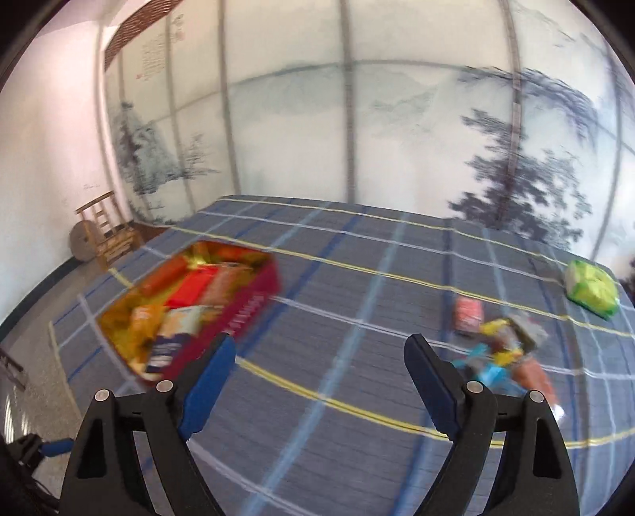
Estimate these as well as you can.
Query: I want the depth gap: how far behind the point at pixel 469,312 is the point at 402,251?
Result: 0.164m.
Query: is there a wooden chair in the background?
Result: yes, over on the left
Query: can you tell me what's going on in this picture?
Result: a robot's grippers are over a table with a blue plaid cloth, which has an open box of packets on the left and more packets on the right, with a painted panel wall behind.
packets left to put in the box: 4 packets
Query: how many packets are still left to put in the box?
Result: 4 packets
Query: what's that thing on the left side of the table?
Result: it's an open box with several colourful packets inside.
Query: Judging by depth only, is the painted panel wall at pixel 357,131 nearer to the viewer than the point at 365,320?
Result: No.
